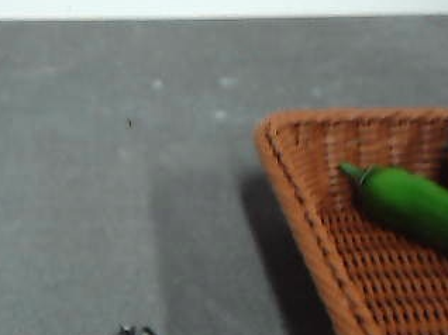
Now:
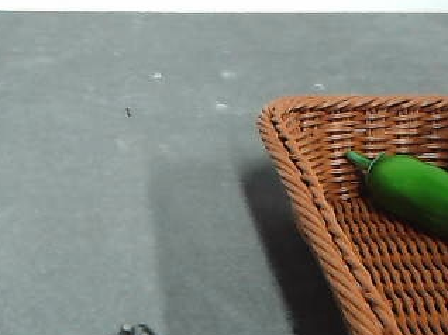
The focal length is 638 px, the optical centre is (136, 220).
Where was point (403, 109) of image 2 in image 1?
[395, 121]
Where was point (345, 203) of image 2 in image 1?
[339, 213]
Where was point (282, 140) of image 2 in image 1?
[277, 155]
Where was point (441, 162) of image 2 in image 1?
[432, 172]
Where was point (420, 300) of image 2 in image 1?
[410, 308]
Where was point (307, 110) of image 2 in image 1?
[302, 124]
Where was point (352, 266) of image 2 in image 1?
[342, 282]
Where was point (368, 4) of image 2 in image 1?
[365, 8]
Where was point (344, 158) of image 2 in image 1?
[338, 169]
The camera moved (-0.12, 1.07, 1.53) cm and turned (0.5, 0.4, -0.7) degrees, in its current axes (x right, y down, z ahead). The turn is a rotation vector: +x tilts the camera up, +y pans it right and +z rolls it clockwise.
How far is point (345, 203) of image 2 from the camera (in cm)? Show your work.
In image 1: (339, 213)
Lens distortion: small
Corrected for the turn = (339, 213) rotated by (-0.5, -0.4, 0.7) degrees = (334, 221)
Parallax in y = 221 - 203 = 18 px
Pixels from centre = 221 - 220 = 1 px
Depth = (focal length · move down - pixels from centre · move ahead) / parallax = (638 · 1.07 - 1 · 1.53) / 18 = (682.66 - 1.53) / 18 = 681.13 / 18 = 37.8 cm
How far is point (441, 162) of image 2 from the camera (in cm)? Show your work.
In image 1: (432, 172)
Lens distortion: small
Corrected for the turn = (432, 172) rotated by (-0.5, -0.4, 0.7) degrees = (427, 181)
Parallax in y = 181 - 162 = 19 px
Pixels from centre = 181 - 220 = -39 px
Depth = (focal length · move down - pixels from centre · move ahead) / parallax = (638 · 1.07 - (-39) · 1.53) / 19 = (682.66 - (-59.67)) / 19 = 742.33 / 19 = 39.1 cm
